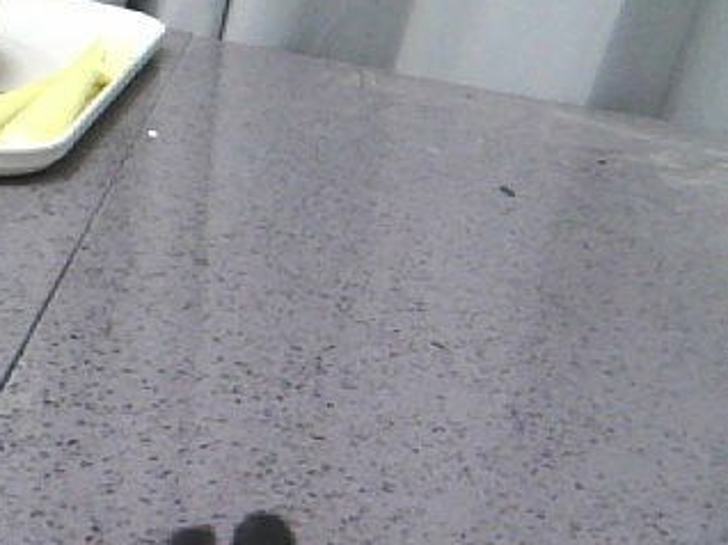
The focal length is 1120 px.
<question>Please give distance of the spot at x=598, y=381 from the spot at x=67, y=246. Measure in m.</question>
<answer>0.176 metres</answer>
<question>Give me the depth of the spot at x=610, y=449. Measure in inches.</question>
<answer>12.9 inches</answer>
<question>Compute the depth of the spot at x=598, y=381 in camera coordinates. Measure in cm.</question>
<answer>36.5 centimetres</answer>
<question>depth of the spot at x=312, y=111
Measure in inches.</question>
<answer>22.5 inches</answer>
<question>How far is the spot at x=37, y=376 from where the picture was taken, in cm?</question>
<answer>28.9 centimetres</answer>
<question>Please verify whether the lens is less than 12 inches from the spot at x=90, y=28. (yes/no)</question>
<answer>no</answer>
